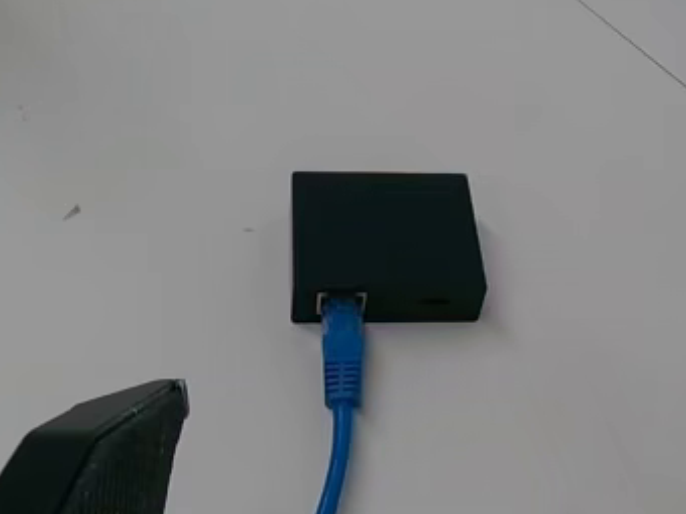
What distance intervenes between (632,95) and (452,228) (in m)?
0.12

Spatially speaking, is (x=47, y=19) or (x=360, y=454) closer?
(x=360, y=454)

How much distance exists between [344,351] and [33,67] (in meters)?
0.16

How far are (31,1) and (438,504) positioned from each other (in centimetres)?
24.2

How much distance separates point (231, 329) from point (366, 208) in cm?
5.1

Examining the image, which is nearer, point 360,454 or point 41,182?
point 360,454

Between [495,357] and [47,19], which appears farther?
[47,19]

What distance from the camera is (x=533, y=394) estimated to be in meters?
0.21

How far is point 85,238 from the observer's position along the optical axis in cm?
23.8

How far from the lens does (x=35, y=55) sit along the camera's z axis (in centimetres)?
29.1

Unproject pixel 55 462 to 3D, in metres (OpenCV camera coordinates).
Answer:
(-0.026, 0.019, 0.071)

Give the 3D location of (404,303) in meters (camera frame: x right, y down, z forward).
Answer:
(0.017, 0.013, 0.215)

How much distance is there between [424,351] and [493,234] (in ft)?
0.17

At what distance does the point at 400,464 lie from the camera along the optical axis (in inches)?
7.57

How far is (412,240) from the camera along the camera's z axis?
0.22 meters

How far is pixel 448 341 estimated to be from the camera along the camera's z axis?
21.9cm

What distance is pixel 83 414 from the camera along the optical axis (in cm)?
8.5

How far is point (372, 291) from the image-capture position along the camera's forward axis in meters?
0.21

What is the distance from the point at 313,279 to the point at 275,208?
4.5cm

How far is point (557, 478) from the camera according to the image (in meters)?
0.19

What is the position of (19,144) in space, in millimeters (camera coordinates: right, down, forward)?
(-103, -36, 262)
